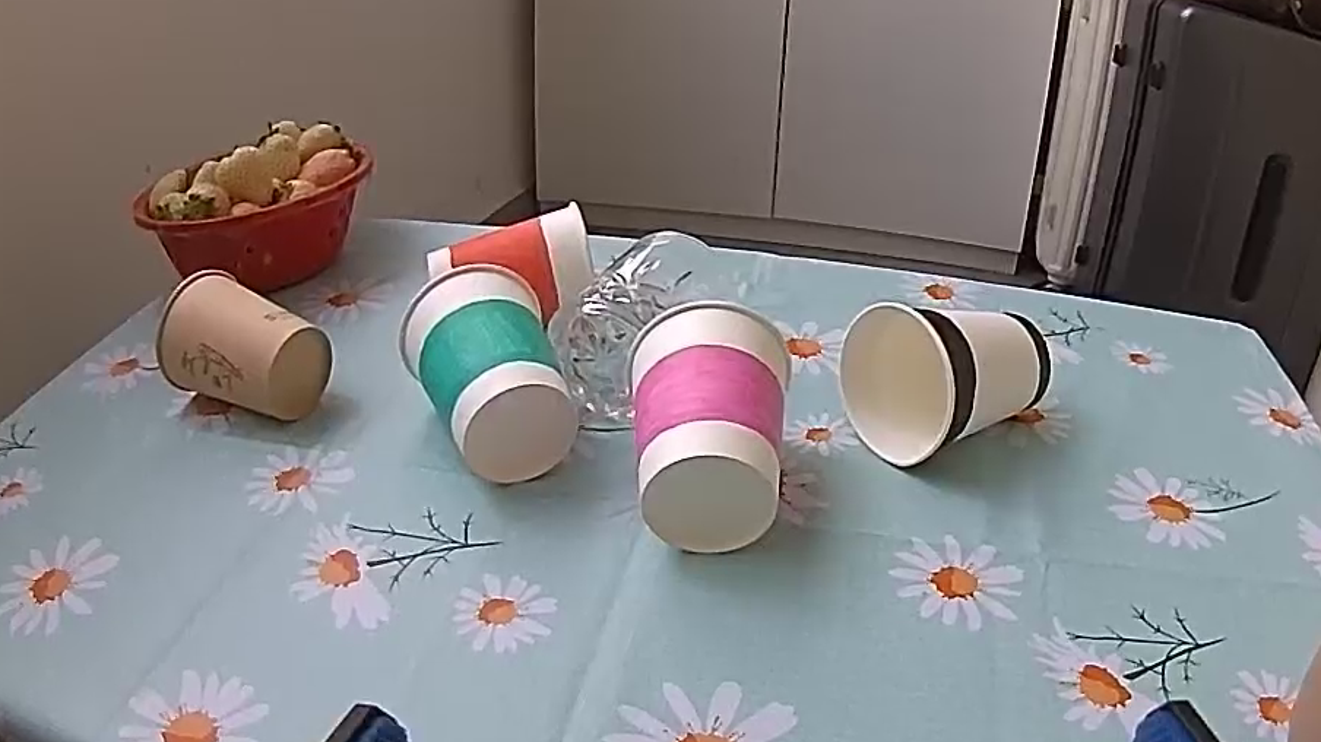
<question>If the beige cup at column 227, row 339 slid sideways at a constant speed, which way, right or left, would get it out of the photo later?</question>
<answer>right</answer>
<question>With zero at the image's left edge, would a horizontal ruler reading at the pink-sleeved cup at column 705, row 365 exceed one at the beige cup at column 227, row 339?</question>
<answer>yes</answer>
